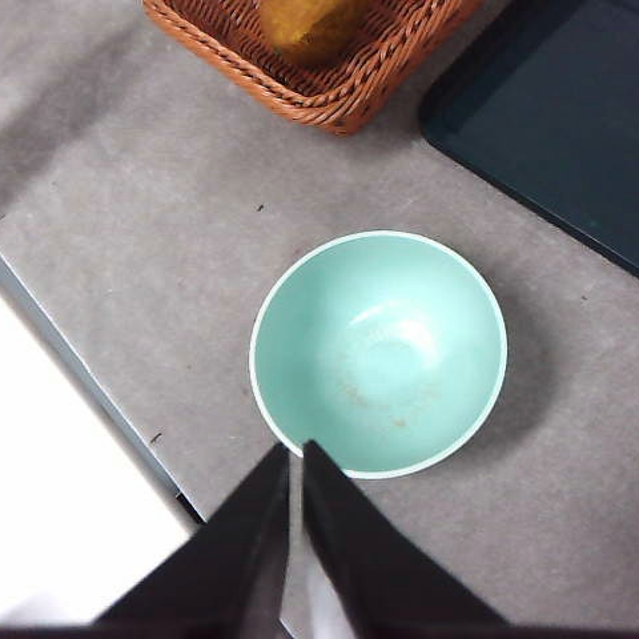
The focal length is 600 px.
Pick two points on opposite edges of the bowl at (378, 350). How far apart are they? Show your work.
Physical size ≈ 12.2 cm
Opposite edges: (262, 303), (495, 402)
Apparent size = sqrt((495 - 262)^2 + (402 - 303)^2) = 253 px
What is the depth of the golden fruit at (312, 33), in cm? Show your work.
Physical size ≈ 5.9 cm
Opposite edges: (262, 33), (354, 33)
Apparent size = 354 - 262 = 92 px
Depth = focal length * physical size / apparent size = 600 * 5.9 / 92 = 38.5 cm
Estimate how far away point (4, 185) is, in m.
0.460
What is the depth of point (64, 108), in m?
0.470
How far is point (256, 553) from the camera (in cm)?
8.1
